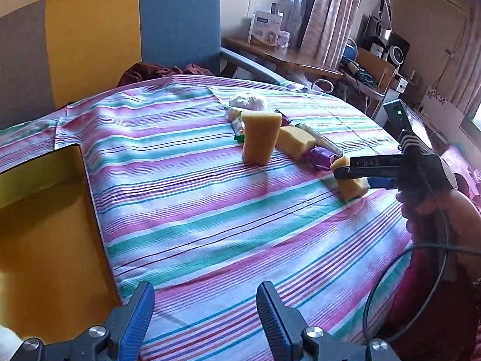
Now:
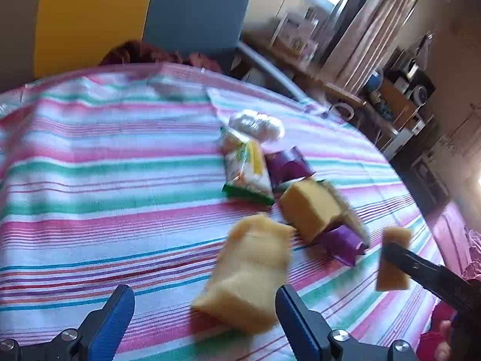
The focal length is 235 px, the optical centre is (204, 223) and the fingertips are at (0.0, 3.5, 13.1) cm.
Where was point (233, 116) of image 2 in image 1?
[230, 99]
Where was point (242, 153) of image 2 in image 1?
[240, 117]
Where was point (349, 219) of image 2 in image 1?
[323, 143]
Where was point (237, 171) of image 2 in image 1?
[240, 126]
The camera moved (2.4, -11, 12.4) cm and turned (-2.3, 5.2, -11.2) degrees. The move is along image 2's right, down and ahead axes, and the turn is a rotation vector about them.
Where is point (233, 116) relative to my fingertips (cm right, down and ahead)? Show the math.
Same point in image 1: (230, 99)
Lens distortion: too large to triangulate
Depth ≈ 29.4 cm
Right of the camera ≈ 3.9 cm
Down from the camera ≈ -14.5 cm
From the fingertips = (right, down, depth) − fingertips = (3.9, -14.5, 29.4) − (0.0, 3.5, 13.1) = (3.9, -18.0, 16.3) cm
Between the fingers? no
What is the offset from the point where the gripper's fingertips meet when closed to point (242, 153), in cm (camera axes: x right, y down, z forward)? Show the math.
Same point in image 1: (240, 117)
Lens distortion: too large to triangulate
Depth ≈ 25.6 cm
Right of the camera ≈ 4.3 cm
Down from the camera ≈ -7.9 cm
From the fingertips = (right, down, depth) − fingertips = (4.3, -7.9, 25.6) − (0.0, 3.5, 13.1) = (4.3, -11.4, 12.5) cm
Between the fingers? no
